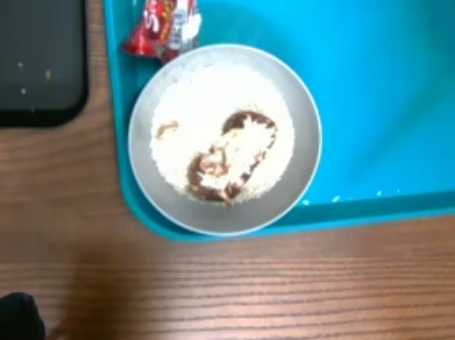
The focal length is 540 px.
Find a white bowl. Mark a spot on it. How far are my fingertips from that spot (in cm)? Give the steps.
Where the fingertips would meet: pixel (293, 324), depth ≈ 9.5 cm
White bowl: pixel (207, 217), depth ≈ 34.6 cm
Forward = object depth - fingertip depth = 34.6 - 9.5 = 25.1 cm
Right of the fingertips ≈ -5.8 cm
Down from the fingertips ≈ 2.0 cm
Distance = √(forward² + right² + down²) = √(25.1² + (-5.8)² + 2.0²) = 25.8 cm
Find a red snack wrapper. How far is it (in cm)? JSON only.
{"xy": [163, 35], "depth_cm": 32.9}
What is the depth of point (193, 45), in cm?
35.5
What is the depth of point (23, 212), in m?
0.35
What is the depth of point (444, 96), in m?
0.41
